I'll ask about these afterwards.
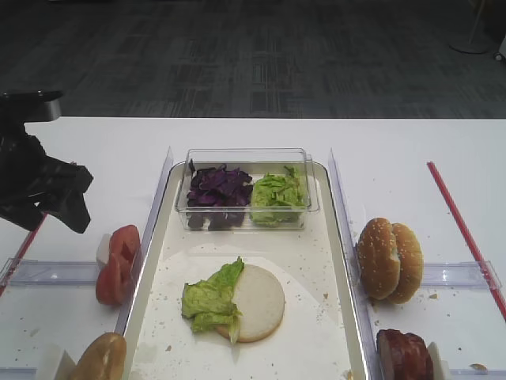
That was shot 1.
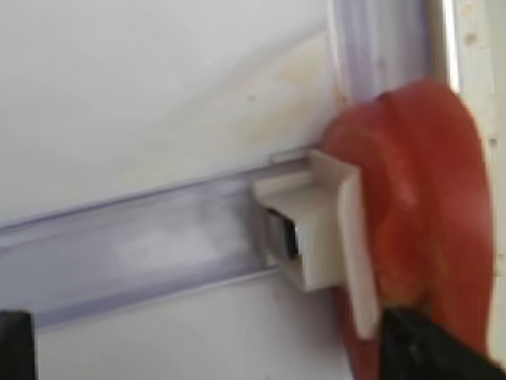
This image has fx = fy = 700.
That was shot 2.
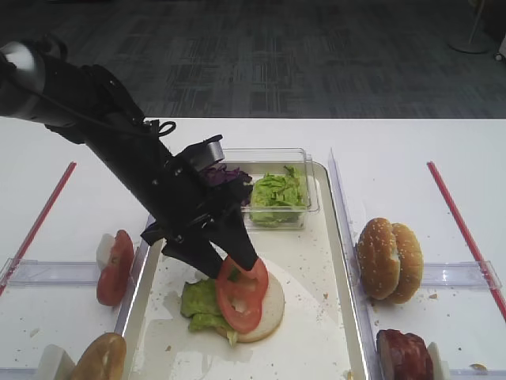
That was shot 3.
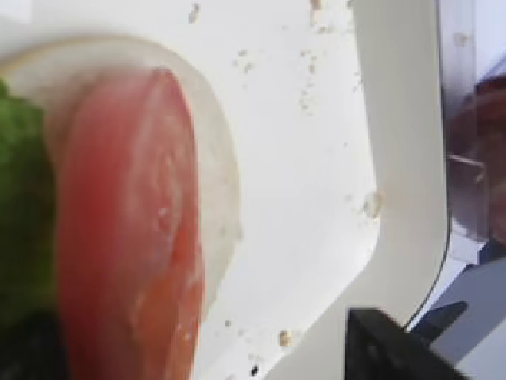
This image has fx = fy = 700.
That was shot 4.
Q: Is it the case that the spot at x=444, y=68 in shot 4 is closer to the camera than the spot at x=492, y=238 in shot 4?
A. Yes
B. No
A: A
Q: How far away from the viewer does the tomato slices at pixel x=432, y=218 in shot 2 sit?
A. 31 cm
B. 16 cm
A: B
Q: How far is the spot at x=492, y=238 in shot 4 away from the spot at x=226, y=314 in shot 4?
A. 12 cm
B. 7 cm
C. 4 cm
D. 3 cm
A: A
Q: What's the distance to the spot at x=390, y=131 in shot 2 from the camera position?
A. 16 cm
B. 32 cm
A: A
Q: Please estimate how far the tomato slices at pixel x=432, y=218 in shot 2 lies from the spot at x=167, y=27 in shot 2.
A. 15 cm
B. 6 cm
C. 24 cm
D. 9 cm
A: D
